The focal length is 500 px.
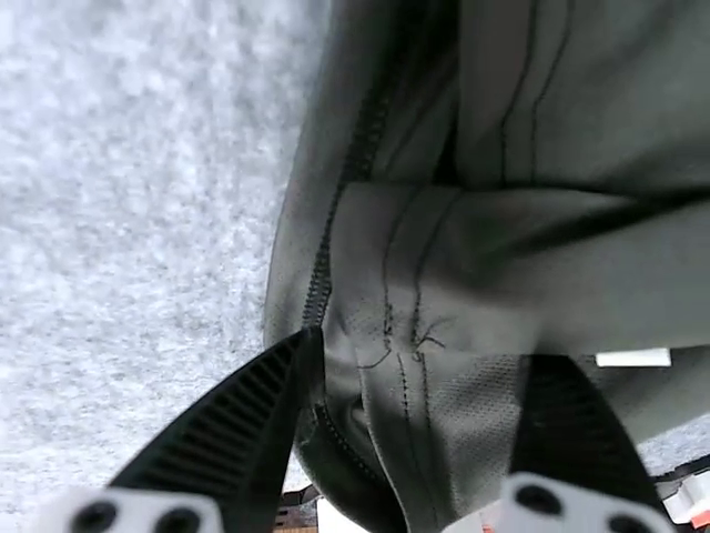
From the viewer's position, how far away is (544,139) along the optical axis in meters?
0.102

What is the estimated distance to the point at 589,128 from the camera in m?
0.101

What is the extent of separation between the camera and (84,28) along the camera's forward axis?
8.4cm

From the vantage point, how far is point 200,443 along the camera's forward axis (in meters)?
0.090

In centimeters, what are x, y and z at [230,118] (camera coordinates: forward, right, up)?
(10.0, -2.2, 2.8)

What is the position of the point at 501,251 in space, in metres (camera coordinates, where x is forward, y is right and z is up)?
(0.107, 0.034, 0.002)

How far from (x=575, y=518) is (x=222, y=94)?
0.091 m

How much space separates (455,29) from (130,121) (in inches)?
2.48

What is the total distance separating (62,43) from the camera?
0.086m

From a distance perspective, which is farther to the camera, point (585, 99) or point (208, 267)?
point (208, 267)

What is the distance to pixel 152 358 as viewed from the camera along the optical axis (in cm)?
15.3

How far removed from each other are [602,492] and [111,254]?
0.111 meters

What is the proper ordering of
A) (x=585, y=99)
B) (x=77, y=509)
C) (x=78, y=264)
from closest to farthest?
(x=77, y=509) < (x=585, y=99) < (x=78, y=264)

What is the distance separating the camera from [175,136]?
0.101 meters

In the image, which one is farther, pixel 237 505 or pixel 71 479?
pixel 71 479

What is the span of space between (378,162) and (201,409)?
0.061 meters

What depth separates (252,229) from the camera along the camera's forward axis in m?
0.121

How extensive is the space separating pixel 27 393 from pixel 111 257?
2.82 inches

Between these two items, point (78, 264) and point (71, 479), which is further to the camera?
point (71, 479)

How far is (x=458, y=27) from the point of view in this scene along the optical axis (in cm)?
8.9

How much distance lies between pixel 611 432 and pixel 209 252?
93 millimetres

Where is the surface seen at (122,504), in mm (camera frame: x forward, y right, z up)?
(73, -32, -35)

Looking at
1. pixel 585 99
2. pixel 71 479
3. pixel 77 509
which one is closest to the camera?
pixel 77 509
